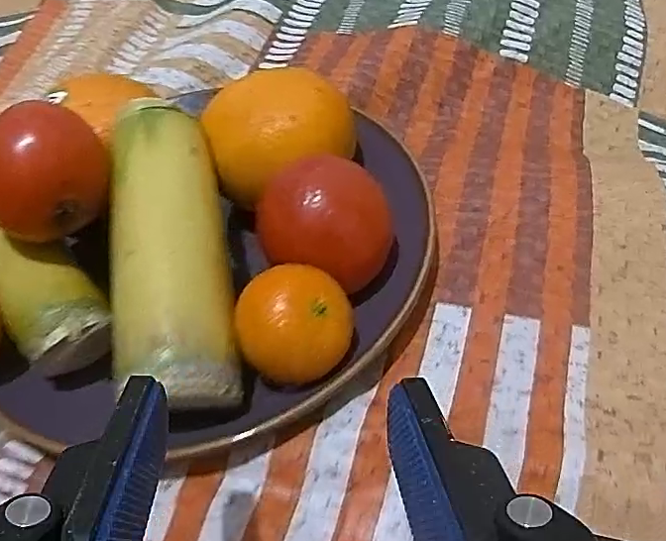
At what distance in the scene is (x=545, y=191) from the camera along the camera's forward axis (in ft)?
0.79

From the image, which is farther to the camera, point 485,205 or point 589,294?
point 485,205

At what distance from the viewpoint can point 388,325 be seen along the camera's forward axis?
0.611ft

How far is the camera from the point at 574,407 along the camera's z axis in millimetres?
178

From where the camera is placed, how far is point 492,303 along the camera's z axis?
207 mm

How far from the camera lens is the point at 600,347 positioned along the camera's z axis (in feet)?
0.63

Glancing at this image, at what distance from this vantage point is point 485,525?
0.259ft

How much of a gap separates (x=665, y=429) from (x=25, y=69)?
39.1 centimetres

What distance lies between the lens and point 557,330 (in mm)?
197

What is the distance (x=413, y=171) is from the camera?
232mm

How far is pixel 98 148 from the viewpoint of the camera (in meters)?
0.19

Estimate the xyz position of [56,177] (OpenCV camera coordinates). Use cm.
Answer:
(-8.8, -2.9, 18.0)

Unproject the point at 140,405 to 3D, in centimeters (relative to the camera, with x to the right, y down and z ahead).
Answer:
(-3.4, 2.5, 10.4)

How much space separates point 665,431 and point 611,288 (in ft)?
0.20

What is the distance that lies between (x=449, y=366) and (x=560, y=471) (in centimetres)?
5.0

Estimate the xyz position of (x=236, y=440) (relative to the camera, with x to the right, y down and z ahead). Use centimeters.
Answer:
(-2.7, 4.8, 16.7)

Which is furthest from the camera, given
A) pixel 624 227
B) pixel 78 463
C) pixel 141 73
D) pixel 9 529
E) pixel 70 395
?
pixel 141 73

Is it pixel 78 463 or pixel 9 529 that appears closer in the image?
pixel 9 529

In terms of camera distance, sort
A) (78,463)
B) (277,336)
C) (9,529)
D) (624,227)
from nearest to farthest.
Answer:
(9,529)
(78,463)
(277,336)
(624,227)

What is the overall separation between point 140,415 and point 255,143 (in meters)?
0.13

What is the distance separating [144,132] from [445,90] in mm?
171

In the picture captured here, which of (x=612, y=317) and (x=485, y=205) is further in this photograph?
(x=485, y=205)

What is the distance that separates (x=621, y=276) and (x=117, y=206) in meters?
0.18
